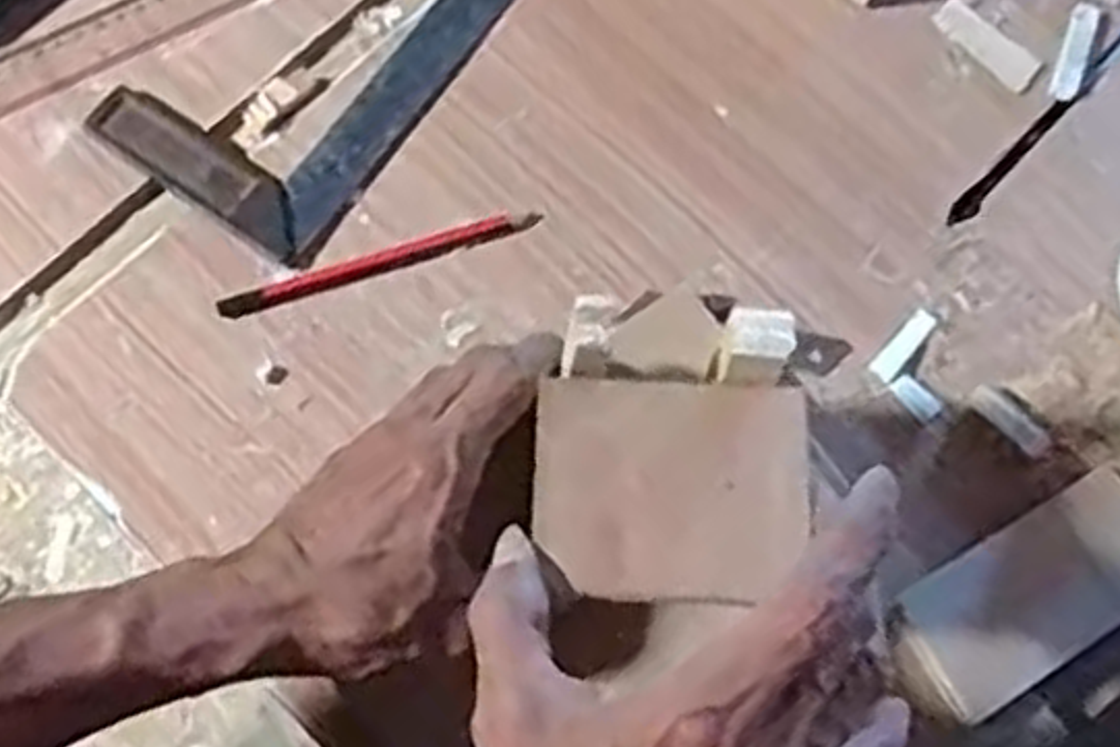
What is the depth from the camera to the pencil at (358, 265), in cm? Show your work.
Edges: (217, 311), (540, 214)
True span across the view: about 14.3 cm
Apparent span = sqrt((540 - 217)^2 + (311 - 214)^2) = 337 px
Focal length: about 1360 px
Depth = focal length * true span / apparent span = 1360 * 14.3 / 337 = 57.7 cm
